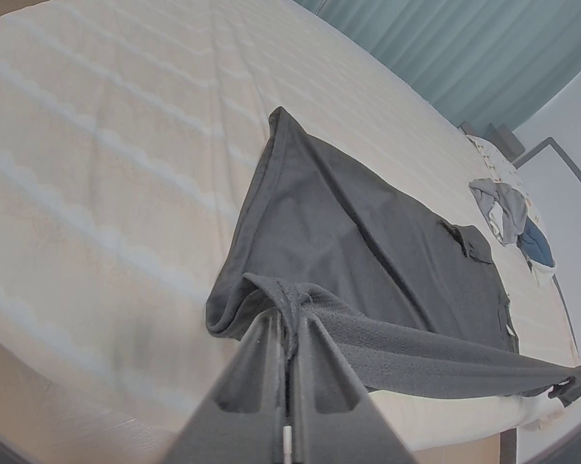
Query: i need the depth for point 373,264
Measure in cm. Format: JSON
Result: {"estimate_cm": 28.5}
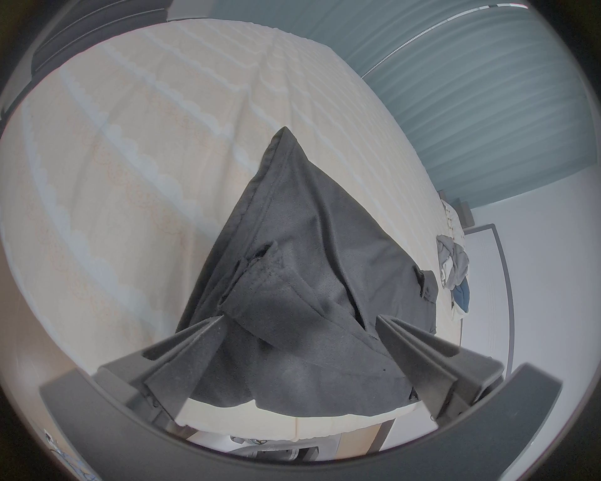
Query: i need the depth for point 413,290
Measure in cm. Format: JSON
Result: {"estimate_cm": 30.1}
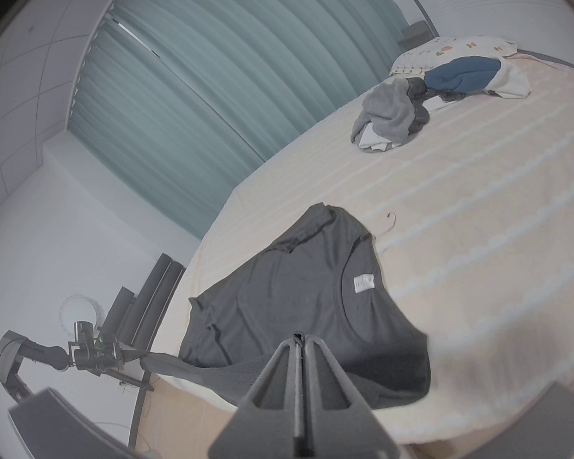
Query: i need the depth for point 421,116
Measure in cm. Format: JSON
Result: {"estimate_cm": 34.9}
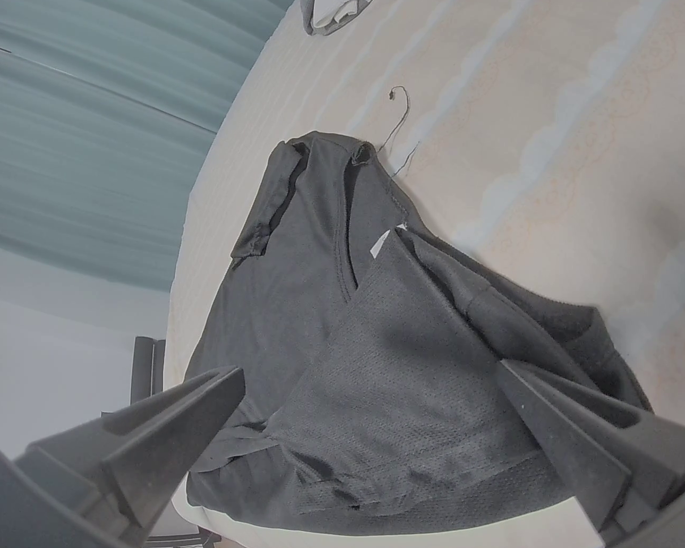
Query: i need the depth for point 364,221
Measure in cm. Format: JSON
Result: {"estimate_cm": 17.7}
